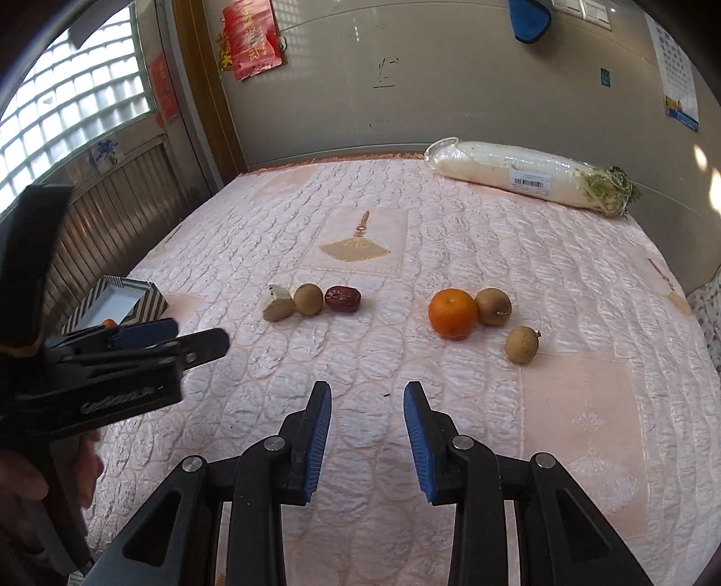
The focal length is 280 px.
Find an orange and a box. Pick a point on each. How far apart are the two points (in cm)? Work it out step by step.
Orange: pixel (451, 308), depth ≈ 17.3 cm
Box: pixel (124, 299), depth ≈ 30.3 cm
Difference across the image ≈ 41.6 cm
Depth difference = 30.3 - 17.3 = 13.0 cm
Straight-line distance = √(difference across the image² + depth difference²) = √(41.6² + 13.0²) = 43.6 cm
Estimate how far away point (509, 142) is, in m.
0.498
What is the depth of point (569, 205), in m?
0.284
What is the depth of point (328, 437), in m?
0.153
